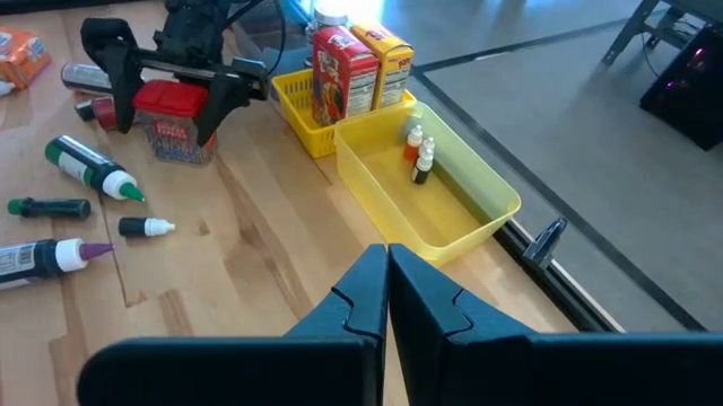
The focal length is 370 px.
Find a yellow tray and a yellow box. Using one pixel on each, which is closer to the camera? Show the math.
Yellow tray: pixel (475, 237), depth ≈ 34.2 cm
Yellow box: pixel (393, 70), depth ≈ 40.9 cm
Depths: 34.2 < 40.9
Closer to the camera: yellow tray
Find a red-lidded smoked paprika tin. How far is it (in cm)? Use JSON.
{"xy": [173, 134], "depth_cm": 38.7}
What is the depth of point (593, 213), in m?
1.61
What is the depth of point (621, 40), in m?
2.33
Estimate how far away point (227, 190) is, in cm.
40.8
